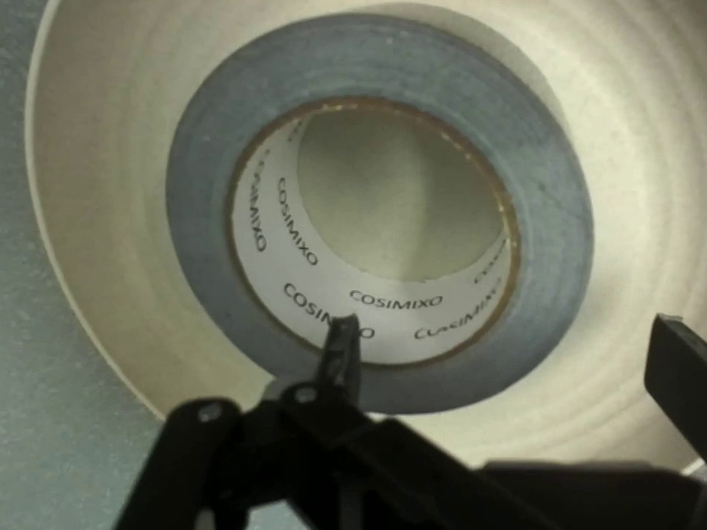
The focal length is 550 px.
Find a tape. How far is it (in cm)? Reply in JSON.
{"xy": [427, 356], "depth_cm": 17.2}
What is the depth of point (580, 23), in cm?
16.3
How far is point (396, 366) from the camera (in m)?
0.171
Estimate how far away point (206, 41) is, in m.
0.186
